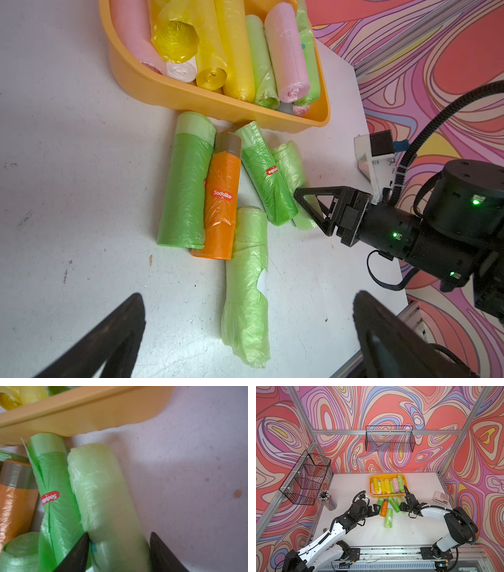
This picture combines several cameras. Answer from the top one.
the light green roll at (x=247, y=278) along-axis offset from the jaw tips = 10.5 cm
